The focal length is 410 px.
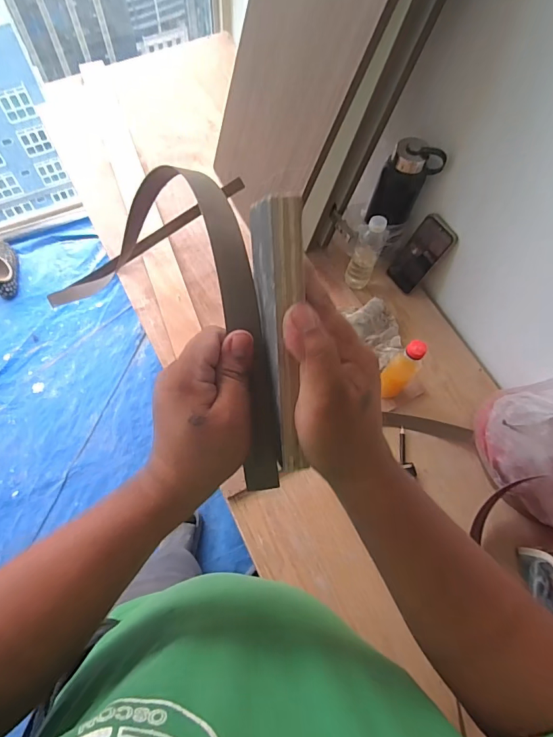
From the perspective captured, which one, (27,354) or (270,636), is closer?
(270,636)

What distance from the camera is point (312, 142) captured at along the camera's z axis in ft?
2.469

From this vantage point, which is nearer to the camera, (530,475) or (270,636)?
(270,636)

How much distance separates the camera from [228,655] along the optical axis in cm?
25.6

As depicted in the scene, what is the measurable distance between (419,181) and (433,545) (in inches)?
29.92

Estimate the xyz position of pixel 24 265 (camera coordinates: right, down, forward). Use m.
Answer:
(-1.057, -0.427, 1.668)

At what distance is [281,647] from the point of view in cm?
27.3

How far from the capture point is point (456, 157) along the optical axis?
818mm

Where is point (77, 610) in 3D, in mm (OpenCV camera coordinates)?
(-140, 170, 274)

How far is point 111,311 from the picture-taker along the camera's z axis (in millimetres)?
1619

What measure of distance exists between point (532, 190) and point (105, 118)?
1.044 meters

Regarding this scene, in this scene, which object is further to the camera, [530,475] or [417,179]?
[417,179]

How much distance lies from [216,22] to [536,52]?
1.238 meters

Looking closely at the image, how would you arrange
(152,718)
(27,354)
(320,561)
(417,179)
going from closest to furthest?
(152,718), (320,561), (417,179), (27,354)

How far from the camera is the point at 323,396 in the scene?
9.69 inches

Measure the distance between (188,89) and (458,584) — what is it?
1369mm

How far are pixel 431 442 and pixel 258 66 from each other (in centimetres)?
81.4

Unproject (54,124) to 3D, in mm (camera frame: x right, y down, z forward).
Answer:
(-600, -653, 1091)

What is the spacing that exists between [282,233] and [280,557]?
643 mm

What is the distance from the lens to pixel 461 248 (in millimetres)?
877

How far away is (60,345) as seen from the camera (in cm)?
153.6

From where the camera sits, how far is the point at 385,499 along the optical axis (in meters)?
0.276

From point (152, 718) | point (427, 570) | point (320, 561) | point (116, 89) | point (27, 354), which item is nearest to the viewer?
point (152, 718)
